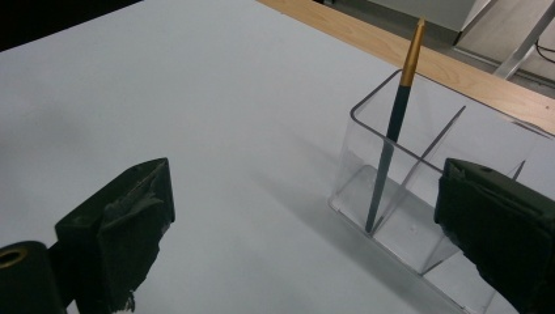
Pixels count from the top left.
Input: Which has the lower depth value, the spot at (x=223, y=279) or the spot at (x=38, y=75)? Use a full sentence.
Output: Between the spot at (x=223, y=279) and the spot at (x=38, y=75), the lens is nearest to the spot at (x=223, y=279).
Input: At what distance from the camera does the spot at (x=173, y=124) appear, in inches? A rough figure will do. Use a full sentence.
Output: Looking through the camera, the spot at (x=173, y=124) is about 12 inches away.
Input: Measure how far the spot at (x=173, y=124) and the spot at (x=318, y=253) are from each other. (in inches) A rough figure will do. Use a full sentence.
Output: The vector from the spot at (x=173, y=124) to the spot at (x=318, y=253) has a length of 8 inches.
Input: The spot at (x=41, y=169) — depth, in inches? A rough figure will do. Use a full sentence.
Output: In this image, the depth of the spot at (x=41, y=169) is roughly 10 inches.
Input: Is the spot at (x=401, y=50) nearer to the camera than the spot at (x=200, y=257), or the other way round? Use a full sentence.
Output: When the spot at (x=200, y=257) and the spot at (x=401, y=50) are compared by distance to the camera, the closer is the spot at (x=200, y=257).
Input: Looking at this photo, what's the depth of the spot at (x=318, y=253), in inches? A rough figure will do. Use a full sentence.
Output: In camera coordinates, the spot at (x=318, y=253) has a depth of 8 inches.
